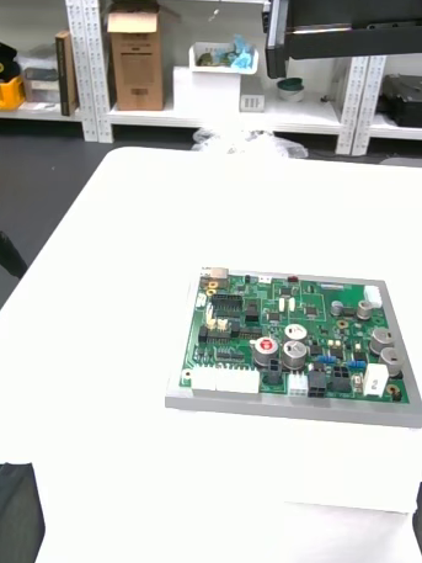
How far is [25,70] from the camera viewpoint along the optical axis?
8.194 ft

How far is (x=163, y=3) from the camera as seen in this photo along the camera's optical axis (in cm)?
233.2

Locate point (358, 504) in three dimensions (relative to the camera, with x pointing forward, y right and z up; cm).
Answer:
(45.4, 13.9, -21.0)

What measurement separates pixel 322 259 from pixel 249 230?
138 mm

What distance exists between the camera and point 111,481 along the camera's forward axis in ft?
1.560

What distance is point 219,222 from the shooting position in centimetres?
83.8

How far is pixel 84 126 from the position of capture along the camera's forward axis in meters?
2.517

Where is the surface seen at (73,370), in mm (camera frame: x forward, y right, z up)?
(581, -160, -103)

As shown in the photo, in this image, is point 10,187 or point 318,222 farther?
point 10,187

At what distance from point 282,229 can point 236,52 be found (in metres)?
1.850

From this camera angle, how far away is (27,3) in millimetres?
2404

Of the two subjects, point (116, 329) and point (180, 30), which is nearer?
point (116, 329)

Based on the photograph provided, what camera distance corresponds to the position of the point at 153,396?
553mm

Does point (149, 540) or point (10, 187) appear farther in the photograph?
point (10, 187)

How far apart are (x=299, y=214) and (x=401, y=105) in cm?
190.3

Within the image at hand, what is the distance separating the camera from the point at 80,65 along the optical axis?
7.608 ft

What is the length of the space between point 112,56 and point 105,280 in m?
1.987
